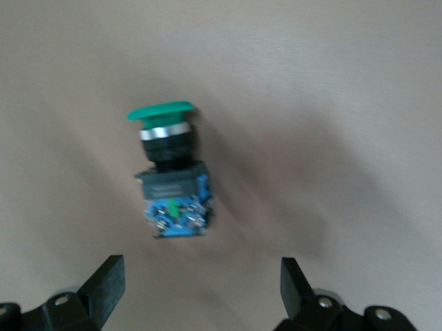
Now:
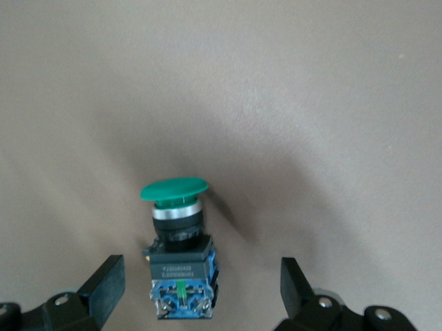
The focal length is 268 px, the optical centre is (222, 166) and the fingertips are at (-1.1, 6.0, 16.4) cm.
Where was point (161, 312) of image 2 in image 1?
[157, 231]
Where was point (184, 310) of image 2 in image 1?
[177, 228]
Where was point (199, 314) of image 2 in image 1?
[193, 231]
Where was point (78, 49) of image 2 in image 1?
out of view
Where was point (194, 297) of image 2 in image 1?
[186, 215]
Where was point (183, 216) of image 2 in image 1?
[169, 135]
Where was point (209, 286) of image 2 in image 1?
[199, 204]
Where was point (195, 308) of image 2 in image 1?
[187, 226]
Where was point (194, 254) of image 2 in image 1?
[182, 172]
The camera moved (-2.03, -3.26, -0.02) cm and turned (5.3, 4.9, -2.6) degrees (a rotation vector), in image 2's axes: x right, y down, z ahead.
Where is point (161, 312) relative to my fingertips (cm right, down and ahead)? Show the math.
Same point in image 1: (157, 231)
Lens distortion: small
With the camera's turn undone = (157, 231) rotated by (-5.3, -4.9, 2.6) degrees = (126, 256)
Shift in y = 256 − 312 = -56 px
Pixels from centre = 256 − 166 = 90 px
Depth = (focal length × move down − pixels from centre × move ahead) / shift = (268 × (-3.26) − 90 × (-0.02)) / (-56) = (-873.68 − (-1.8)) / (-56) = -871.88 / (-56) = 15.6 cm
Right of the camera = (x − centre x) × depth / focal length = (161 − 222) × 15.6 / 268 = -3.6 cm
Down from the camera = (y − centre y) × depth / focal length = (312 − 166) × 15.6 / 268 = 8.5 cm
Offset = (right, down, depth) − fingertips = (-3.6, 8.5, 15.6) − (-1.1, 6.0, 16.4) = (-2.5, 2.5, -0.8) cm
Between the fingers? no
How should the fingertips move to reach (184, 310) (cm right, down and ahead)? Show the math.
Same point in image 1: (177, 228)
Lens distortion: small
With the camera's turn undone = (177, 228) rotated by (-5.3, -4.9, 2.6) degrees = (148, 253)
Shift in y = 253 − 310 = -57 px
Pixels from centre = 253 − 166 = 87 px
Depth = (focal length × move down − pixels from centre × move ahead) / shift = (268 × (-3.26) − 87 × (-0.02)) / (-57) = (-873.68 − (-1.74)) / (-57) = -871.94 / (-57) = 15.3 cm
Right of the camera = (x − centre x) × depth / focal length = (184 − 222) × 15.3 / 268 = -2.2 cm
Down from the camera = (y − centre y) × depth / focal length = (310 − 166) × 15.3 / 268 = 8.2 cm
Offset = (right, down, depth) − fingertips = (-2.2, 8.2, 15.3) − (-1.1, 6.0, 16.4) = (-1.1, 2.2, -1.1) cm
Between the fingers? no
